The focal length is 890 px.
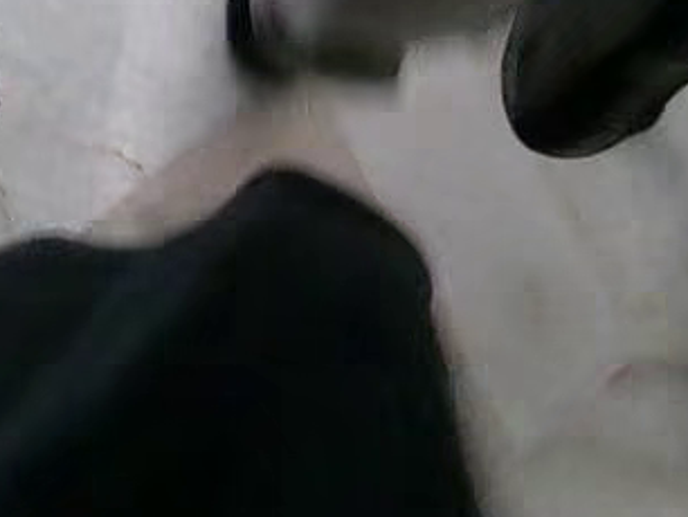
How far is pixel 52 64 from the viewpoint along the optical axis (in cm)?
57.5

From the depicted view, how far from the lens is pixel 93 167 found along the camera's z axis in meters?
0.579

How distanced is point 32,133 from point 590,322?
0.400m

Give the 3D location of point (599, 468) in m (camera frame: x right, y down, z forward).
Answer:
(0.171, 0.142, 0.642)

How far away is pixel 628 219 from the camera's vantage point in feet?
2.121

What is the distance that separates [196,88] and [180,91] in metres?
0.011

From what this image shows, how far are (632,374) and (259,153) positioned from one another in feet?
0.975

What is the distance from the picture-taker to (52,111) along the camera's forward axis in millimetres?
575

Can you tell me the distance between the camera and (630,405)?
25.44 inches

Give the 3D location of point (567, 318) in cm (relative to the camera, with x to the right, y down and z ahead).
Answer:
(15.1, 4.0, 63.9)

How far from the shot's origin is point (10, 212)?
1.872 feet

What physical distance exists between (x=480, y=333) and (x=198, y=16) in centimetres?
28.7

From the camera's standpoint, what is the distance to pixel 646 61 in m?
0.083

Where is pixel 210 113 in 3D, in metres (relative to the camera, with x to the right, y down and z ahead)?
(-0.090, -0.097, 0.592)

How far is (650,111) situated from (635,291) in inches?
22.77

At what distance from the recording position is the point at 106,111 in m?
0.581

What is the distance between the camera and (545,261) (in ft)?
2.087

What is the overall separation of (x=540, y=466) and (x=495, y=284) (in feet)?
0.415
